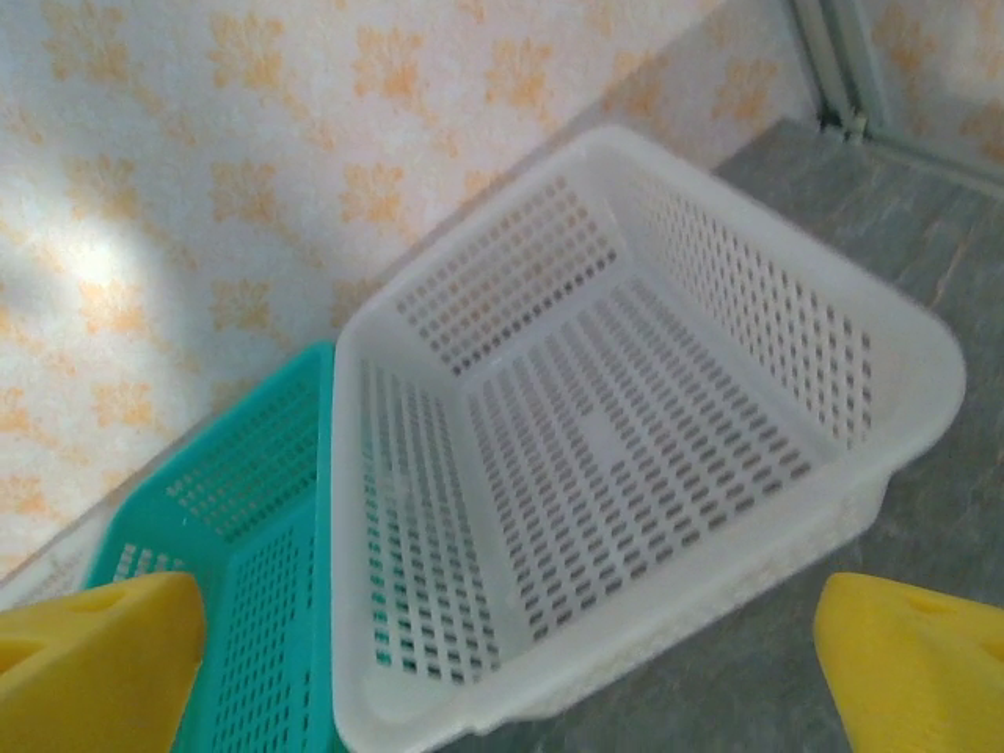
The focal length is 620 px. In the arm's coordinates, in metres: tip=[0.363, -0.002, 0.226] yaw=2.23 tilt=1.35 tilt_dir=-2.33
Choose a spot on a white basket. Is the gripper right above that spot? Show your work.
White basket: pixel (629, 400)
Going straight down, the gripper lands: below the image
Offset right in the image ≈ -0.045 m
Offset up in the image ≈ 0.237 m
Image right, in the arm's axes = (cos(yaw), sin(yaw)) = (cos(2.23), sin(2.23)) = (-0.612, 0.790)
Image up, in the arm's axes = (-sin(yaw), cos(yaw)) = (-0.790, -0.612)
Move = offset right * image right + offset up * image up = -0.045 * (-0.612, 0.790) + 0.237 * (-0.790, -0.612) = (-0.160, -0.181) m
New position = tip + move = (0.363, -0.002) + (-0.160, -0.181) = (0.203, -0.183) m
Length of the move = sqrt((-0.160)^2 + (-0.181)^2) = 0.242 m
Lined up (within 0.02 m)? 0.242 >= 0.02, so no
